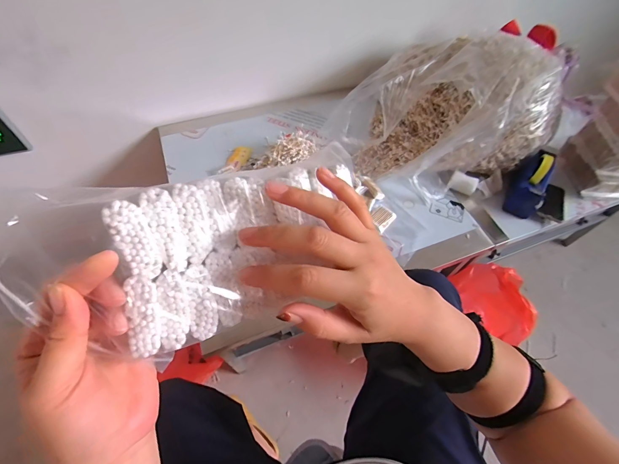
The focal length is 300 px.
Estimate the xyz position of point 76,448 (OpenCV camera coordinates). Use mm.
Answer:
(-128, 119, 167)

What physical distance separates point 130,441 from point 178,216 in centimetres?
14.8

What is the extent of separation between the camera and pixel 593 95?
1095 millimetres

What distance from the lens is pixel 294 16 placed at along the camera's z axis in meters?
1.047

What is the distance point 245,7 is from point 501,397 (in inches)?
48.65

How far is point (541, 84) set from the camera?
836 millimetres

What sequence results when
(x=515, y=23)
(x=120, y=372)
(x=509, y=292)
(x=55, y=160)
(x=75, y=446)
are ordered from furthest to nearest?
1. (x=515, y=23)
2. (x=55, y=160)
3. (x=509, y=292)
4. (x=120, y=372)
5. (x=75, y=446)

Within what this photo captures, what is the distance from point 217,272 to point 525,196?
0.970 metres

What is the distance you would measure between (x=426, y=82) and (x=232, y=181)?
0.973 meters

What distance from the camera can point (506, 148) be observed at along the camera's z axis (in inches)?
34.85

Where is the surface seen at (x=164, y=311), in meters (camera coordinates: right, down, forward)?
(-0.096, 0.053, 0.202)

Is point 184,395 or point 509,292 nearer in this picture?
point 184,395

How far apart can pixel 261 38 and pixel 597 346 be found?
190.1 cm

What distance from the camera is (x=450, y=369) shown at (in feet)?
0.906

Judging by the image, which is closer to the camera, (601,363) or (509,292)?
(509,292)

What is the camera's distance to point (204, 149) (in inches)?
39.00

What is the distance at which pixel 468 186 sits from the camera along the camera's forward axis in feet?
3.043

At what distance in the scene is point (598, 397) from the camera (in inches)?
59.02

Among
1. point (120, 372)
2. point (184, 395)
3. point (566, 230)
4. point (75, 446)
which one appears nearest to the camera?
point (75, 446)

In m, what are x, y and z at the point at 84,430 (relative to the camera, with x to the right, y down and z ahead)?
(-0.126, 0.111, 0.170)

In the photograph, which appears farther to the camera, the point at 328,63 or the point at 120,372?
the point at 328,63

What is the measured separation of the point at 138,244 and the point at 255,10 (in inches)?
44.58

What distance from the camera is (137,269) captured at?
0.190 meters
